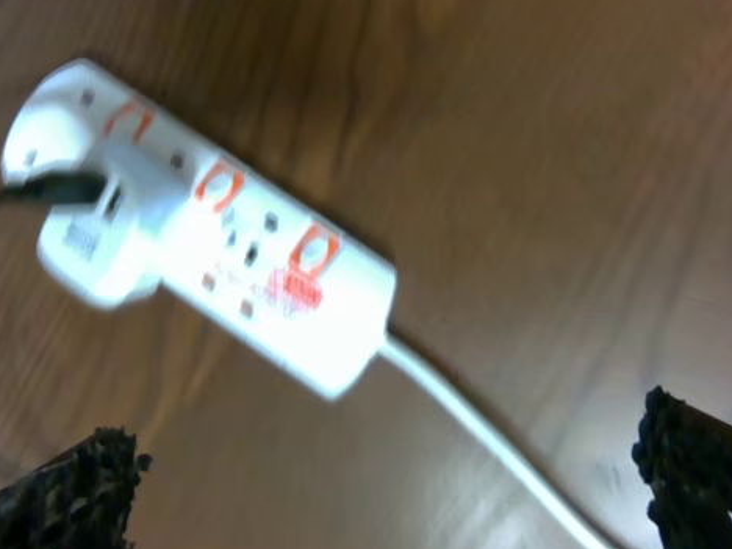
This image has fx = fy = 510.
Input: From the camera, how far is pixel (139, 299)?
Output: around 27.2 centimetres
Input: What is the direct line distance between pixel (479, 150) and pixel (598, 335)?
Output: around 10.4 centimetres
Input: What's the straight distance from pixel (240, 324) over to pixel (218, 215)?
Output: around 5.2 centimetres
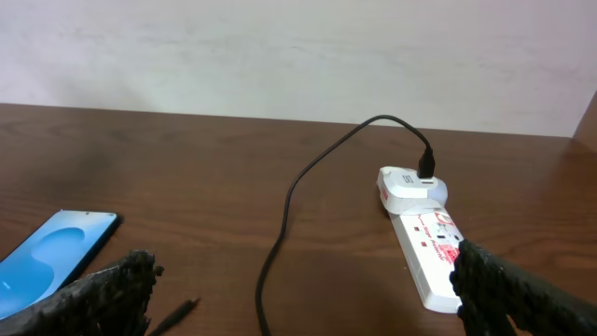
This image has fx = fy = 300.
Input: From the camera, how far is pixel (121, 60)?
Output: around 57.1 centimetres
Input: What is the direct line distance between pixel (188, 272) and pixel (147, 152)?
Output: around 25.6 centimetres
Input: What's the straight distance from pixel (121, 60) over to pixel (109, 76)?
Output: around 4.5 centimetres
